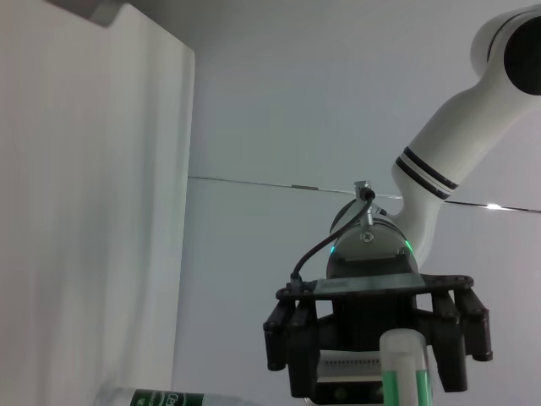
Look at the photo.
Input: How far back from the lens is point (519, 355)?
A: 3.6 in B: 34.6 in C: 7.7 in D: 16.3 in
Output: B
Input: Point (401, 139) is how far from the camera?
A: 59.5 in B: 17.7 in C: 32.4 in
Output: C
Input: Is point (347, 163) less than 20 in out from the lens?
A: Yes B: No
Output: B
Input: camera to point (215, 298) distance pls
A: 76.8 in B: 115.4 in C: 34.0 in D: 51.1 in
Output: C
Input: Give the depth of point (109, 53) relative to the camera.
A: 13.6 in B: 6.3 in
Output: A
